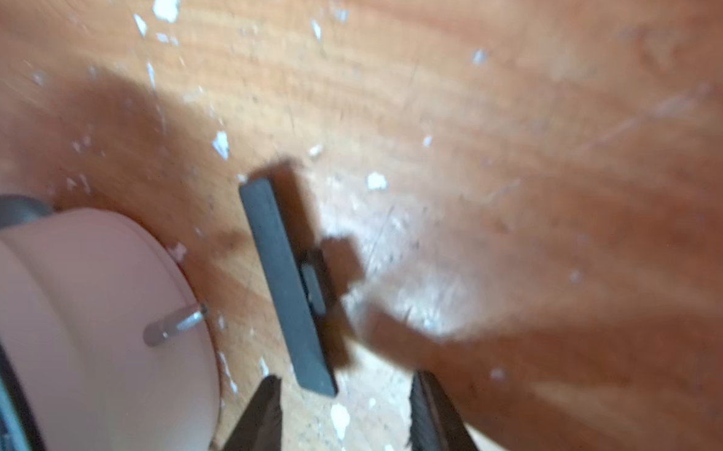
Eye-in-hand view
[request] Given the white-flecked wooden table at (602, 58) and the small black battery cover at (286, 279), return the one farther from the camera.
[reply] small black battery cover
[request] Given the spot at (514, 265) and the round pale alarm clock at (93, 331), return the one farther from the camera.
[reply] round pale alarm clock at (93, 331)
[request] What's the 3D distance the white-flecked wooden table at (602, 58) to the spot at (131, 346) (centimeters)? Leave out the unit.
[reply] 13.0
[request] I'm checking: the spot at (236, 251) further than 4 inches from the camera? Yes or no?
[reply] Yes.
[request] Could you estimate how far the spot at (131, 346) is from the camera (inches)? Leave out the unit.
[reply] 4.7
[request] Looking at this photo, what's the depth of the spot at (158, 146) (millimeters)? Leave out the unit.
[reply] 132
